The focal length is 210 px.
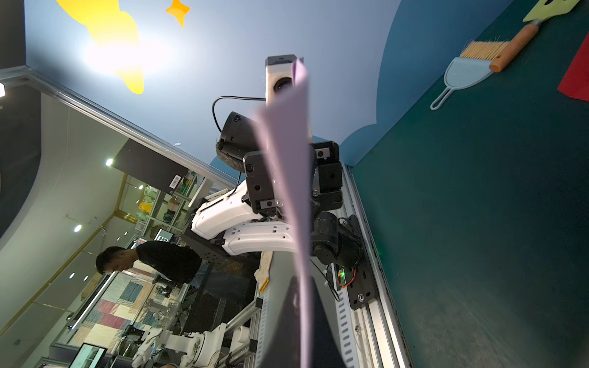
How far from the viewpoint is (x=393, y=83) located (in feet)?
1.863

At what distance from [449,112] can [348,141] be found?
0.271 m

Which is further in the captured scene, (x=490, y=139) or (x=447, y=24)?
(x=447, y=24)

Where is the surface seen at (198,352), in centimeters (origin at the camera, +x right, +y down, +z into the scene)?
(-37.9, 66.3, 81.3)

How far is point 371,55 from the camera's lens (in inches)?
21.28

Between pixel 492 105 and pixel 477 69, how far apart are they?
11.4 cm

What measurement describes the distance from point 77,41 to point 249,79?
45.8 cm

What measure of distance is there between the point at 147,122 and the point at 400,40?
2.508 feet

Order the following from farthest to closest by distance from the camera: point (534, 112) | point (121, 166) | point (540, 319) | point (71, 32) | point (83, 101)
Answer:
point (121, 166), point (83, 101), point (71, 32), point (534, 112), point (540, 319)

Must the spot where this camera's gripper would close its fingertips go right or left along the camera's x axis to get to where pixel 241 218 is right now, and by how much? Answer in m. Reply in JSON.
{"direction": "left", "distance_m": 0.106}

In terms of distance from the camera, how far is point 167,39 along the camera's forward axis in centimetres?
53.5

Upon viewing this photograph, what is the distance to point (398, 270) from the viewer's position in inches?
15.30

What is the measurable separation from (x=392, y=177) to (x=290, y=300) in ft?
1.638

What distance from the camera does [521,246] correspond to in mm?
264

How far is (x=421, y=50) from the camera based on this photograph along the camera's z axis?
0.521 m

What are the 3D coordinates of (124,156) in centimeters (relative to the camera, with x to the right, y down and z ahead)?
(-63.2, -5.3, 76.6)

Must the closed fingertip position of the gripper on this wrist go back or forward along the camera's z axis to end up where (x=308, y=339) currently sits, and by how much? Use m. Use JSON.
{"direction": "back", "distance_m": 0.031}

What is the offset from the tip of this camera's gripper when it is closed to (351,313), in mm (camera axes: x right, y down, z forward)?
(116, 222, 333)

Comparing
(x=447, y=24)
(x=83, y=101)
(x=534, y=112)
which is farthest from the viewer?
(x=83, y=101)

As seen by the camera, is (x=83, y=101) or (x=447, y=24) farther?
(x=83, y=101)

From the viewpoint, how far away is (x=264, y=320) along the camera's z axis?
697 mm

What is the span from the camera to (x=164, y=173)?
2.679 ft

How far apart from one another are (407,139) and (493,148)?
194mm

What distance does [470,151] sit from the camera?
376 mm

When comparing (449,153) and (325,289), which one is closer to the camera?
(449,153)

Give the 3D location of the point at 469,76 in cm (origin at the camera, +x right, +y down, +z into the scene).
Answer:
(38.0, -19.3, 44.9)

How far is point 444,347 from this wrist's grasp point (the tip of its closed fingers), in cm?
32.6
